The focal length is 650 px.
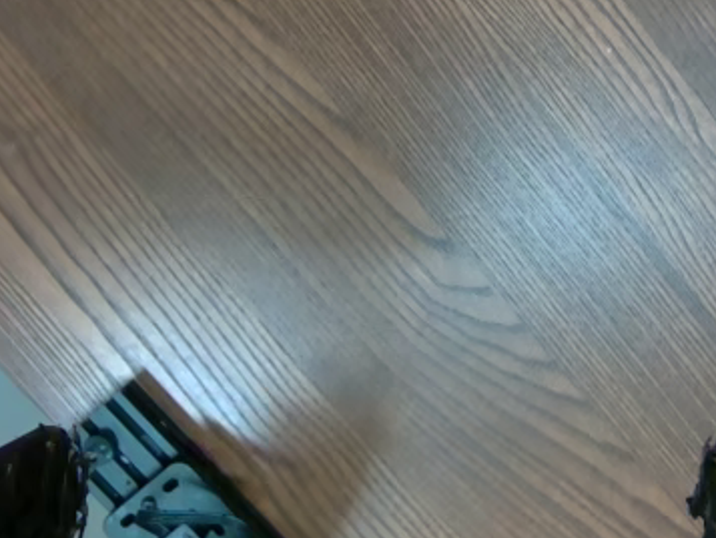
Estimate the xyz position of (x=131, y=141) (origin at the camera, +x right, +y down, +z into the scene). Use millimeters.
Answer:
(-132, -75, 387)

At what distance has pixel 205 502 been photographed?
1.315ft

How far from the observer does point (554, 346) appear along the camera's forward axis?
1.286ft

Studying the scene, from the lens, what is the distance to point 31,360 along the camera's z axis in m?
0.42

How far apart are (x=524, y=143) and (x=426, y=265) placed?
92 mm

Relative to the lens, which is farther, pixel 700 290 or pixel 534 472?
pixel 534 472

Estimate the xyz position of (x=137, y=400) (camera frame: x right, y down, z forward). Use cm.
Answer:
(-13.4, 8.0, 41.2)

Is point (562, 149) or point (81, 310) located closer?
point (562, 149)

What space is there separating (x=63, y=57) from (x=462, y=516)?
1.211 feet

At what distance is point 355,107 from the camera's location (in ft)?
1.22

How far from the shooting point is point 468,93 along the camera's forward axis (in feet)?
1.20

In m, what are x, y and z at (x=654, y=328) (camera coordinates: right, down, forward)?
(0.180, 0.036, 0.385)

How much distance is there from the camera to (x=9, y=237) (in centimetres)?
40.4

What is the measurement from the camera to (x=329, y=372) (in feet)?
1.33

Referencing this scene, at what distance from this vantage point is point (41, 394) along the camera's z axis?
0.42 meters

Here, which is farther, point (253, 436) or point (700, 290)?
point (253, 436)

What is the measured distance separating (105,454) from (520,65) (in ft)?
1.11

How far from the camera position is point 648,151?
14.34 inches

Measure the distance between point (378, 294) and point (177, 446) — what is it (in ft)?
0.49

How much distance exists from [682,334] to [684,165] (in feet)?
0.33

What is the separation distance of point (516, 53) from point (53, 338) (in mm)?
327
